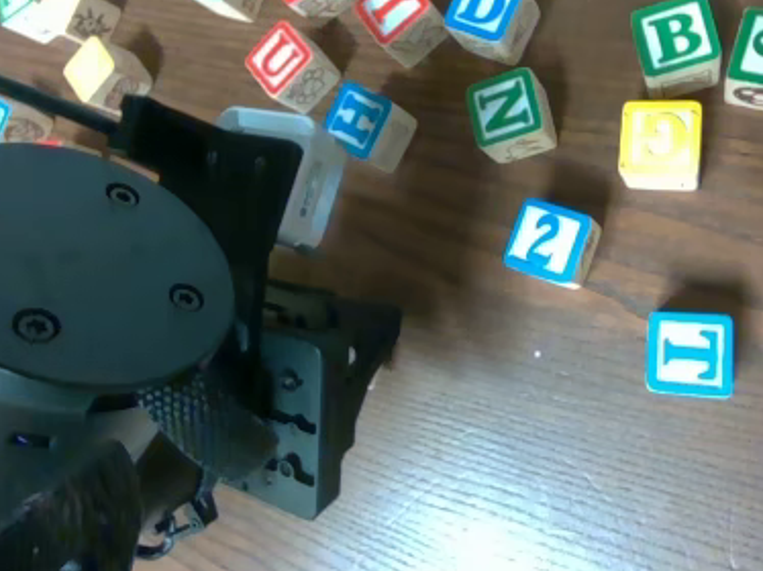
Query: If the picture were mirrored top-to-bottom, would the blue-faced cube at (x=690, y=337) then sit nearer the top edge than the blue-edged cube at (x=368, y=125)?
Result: yes
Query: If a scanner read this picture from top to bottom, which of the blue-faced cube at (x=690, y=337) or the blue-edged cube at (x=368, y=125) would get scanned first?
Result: the blue-edged cube
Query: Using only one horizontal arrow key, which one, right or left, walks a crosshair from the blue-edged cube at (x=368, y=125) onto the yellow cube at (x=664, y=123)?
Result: right
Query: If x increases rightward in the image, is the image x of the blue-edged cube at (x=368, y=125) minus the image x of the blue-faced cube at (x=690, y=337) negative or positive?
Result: negative
